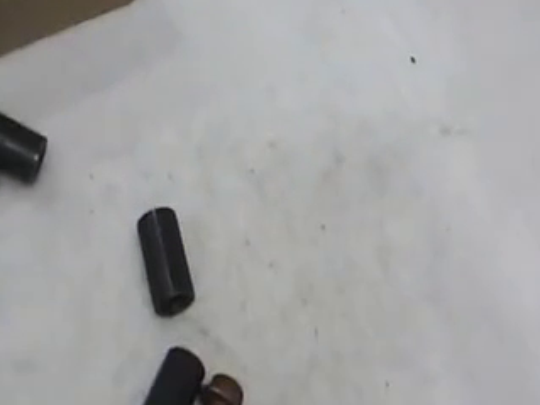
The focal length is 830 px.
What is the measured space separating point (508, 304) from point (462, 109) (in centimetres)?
10.7

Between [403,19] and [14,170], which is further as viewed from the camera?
[403,19]

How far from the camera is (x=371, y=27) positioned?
1.402 ft

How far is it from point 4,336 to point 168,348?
0.177 feet

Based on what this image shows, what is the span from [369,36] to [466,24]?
6.7 centimetres

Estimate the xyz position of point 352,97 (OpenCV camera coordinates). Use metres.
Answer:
(0.040, -0.050, 0.399)

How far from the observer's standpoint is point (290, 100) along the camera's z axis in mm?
384

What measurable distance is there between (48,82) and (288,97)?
0.337ft

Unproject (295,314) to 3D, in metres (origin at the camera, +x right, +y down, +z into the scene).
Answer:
(0.010, 0.044, 0.331)

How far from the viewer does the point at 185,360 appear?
11.52 inches

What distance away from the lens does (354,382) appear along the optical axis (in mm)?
325

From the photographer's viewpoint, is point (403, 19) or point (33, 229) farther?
point (403, 19)

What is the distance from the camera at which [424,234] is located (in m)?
0.38

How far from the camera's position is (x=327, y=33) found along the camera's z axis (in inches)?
16.33

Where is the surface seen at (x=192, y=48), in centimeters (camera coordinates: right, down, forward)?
(-3.3, -6.7, 37.9)

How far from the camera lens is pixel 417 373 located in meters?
0.34

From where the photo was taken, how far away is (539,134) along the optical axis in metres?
0.44

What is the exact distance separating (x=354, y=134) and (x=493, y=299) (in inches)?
3.92

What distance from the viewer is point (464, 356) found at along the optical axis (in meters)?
0.35

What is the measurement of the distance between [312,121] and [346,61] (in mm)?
45
